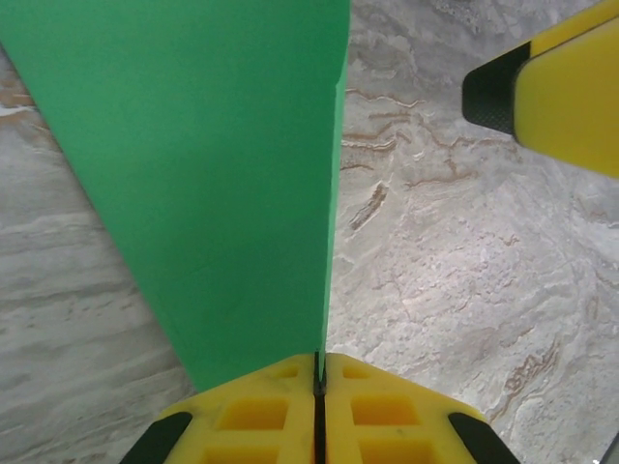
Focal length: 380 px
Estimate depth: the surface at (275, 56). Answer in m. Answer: 0.122
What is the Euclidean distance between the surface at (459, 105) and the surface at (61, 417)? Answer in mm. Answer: 190
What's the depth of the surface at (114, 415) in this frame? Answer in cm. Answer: 9.9
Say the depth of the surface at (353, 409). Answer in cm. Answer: 6.8
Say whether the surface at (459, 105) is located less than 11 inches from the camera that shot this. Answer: yes
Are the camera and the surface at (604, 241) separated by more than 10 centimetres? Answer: yes
